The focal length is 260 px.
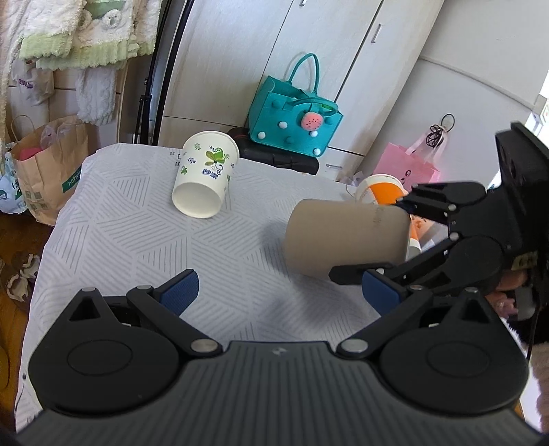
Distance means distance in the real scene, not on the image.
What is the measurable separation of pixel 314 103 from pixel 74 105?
0.94m

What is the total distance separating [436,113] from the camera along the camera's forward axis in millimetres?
918

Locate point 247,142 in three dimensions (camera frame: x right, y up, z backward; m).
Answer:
(-0.102, 0.239, -0.854)

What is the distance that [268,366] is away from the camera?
0.164 ft

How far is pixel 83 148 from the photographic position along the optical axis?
0.72m

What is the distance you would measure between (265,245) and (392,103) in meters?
1.19

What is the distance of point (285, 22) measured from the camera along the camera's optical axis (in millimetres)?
728

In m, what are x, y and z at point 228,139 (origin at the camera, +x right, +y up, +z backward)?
(-0.056, 0.083, -0.281)

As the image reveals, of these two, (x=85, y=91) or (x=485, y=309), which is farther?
(x=85, y=91)

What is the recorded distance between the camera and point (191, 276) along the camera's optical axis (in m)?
0.13

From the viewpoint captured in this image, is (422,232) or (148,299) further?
(422,232)

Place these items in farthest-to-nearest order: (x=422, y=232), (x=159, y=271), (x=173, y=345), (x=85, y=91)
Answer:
(x=85, y=91)
(x=422, y=232)
(x=159, y=271)
(x=173, y=345)

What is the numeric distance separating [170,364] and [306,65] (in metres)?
1.01

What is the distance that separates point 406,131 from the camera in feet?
3.56

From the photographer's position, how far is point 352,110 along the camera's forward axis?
1075 millimetres

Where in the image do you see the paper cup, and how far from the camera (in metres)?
(203, 178), 0.236 metres

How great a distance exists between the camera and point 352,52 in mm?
873

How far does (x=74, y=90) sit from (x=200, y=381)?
1.15 m
